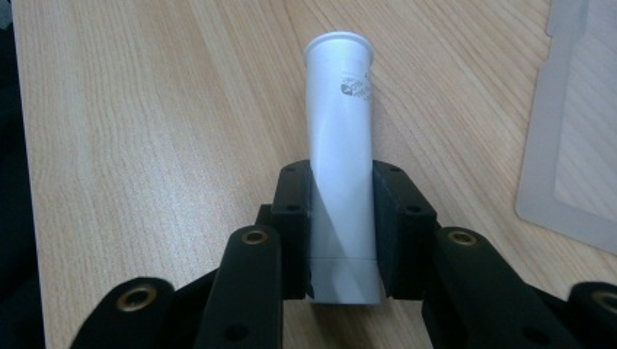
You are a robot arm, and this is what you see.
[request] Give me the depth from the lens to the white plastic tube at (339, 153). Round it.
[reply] 0.09 m.
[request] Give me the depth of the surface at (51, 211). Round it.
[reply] 0.11 m.
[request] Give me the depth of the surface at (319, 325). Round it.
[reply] 0.10 m.
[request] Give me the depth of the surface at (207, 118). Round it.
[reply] 0.13 m.
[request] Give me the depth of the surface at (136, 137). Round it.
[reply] 0.12 m.
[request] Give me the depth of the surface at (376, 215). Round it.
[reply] 0.09 m.
